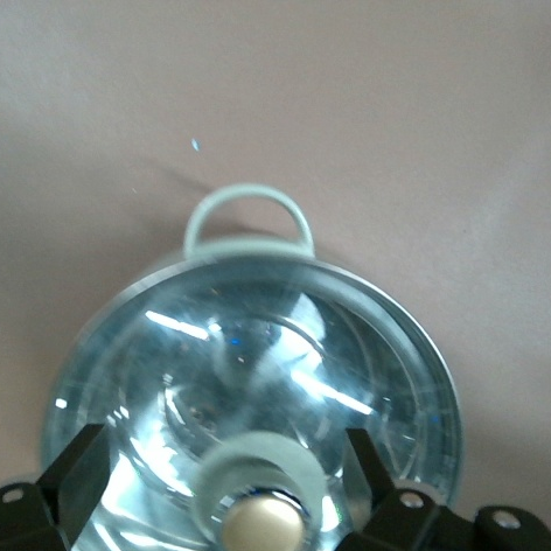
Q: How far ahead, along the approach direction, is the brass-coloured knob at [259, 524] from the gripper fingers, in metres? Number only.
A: 0.029
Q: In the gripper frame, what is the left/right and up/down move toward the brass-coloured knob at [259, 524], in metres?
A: right by 0.012, down by 0.045
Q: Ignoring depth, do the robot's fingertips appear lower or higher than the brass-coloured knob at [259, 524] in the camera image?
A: higher
